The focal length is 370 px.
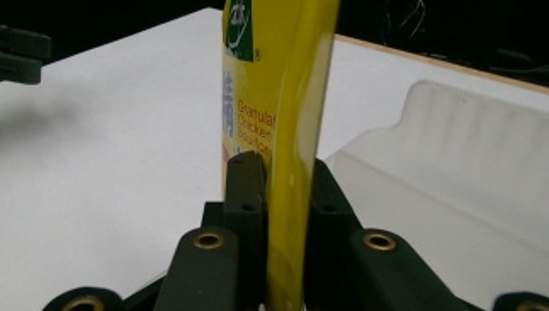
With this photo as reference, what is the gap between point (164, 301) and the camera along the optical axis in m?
0.054

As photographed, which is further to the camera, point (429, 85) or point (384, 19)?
point (384, 19)

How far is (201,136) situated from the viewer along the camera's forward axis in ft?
1.204

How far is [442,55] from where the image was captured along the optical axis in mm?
1883

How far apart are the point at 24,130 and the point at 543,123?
464 millimetres

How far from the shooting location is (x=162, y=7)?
115.3 cm

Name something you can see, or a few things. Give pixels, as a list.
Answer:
- pouch [279, 94]

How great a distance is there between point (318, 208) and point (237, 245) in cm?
2.0

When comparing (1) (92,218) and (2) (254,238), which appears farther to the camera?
(1) (92,218)

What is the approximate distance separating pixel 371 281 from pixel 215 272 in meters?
0.027

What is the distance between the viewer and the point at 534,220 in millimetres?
229

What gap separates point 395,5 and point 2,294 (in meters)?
1.916

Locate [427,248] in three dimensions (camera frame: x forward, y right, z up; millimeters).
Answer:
(219, 88, -54)

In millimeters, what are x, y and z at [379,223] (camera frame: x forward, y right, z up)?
(240, 66, -43)

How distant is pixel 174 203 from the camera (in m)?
0.294

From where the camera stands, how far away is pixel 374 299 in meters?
0.061

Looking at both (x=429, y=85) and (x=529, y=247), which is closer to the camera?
(x=529, y=247)

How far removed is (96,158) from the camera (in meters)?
0.347
